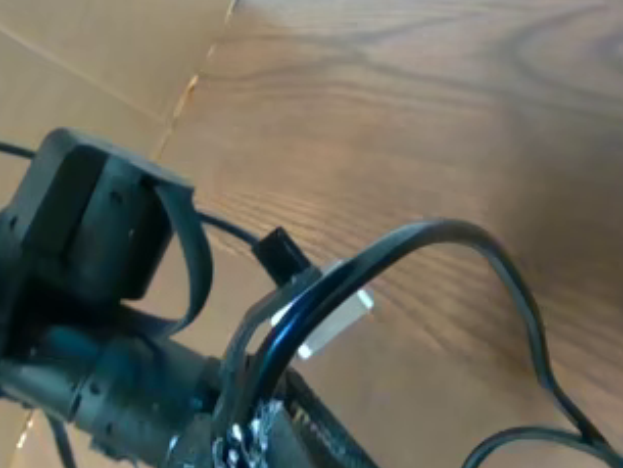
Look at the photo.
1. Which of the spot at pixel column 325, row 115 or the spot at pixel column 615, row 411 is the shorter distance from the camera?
the spot at pixel column 615, row 411
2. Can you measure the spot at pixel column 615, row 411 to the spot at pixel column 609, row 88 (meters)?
0.222 m
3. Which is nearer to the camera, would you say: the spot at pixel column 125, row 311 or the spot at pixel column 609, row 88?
the spot at pixel column 125, row 311
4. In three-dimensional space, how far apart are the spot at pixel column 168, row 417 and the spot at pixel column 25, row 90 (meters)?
0.682 m
